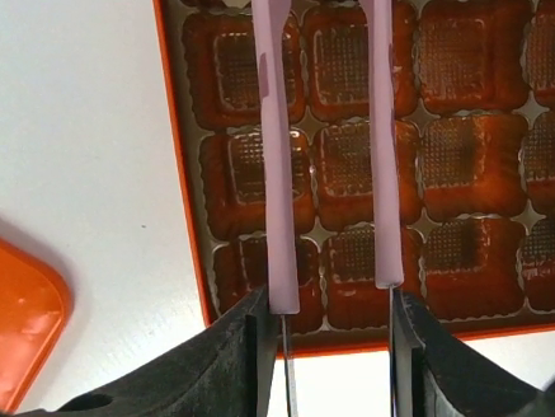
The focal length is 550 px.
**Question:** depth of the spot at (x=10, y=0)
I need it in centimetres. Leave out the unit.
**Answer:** 25.2

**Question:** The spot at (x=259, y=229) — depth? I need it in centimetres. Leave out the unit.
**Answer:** 23.2

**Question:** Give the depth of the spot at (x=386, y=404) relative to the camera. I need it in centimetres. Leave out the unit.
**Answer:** 29.0

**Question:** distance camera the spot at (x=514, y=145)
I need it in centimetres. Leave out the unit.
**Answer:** 21.1

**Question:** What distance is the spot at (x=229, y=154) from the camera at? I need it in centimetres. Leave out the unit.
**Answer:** 22.4

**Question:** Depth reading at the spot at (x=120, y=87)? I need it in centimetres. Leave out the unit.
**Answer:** 25.8

